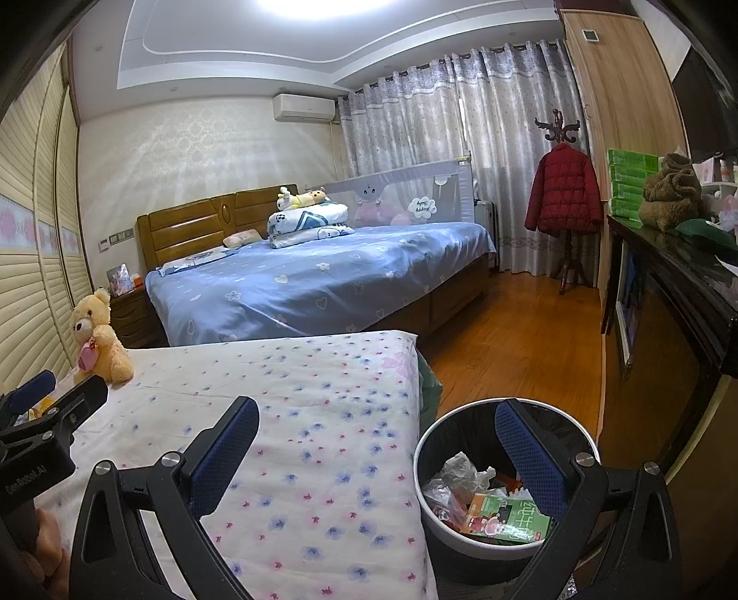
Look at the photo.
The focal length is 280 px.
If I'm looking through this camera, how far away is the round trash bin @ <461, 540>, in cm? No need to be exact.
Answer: About 17 cm.
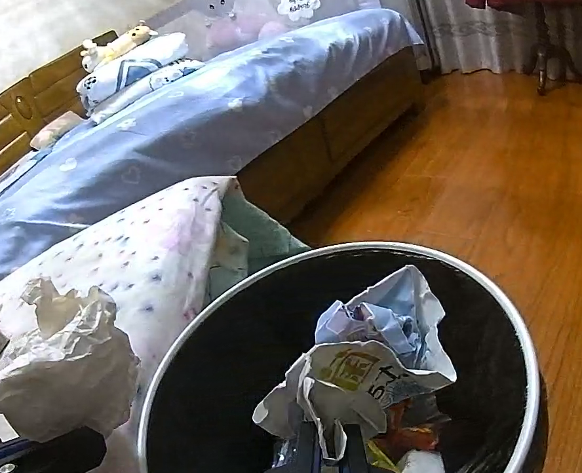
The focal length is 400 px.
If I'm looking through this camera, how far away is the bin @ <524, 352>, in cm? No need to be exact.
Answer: About 15 cm.
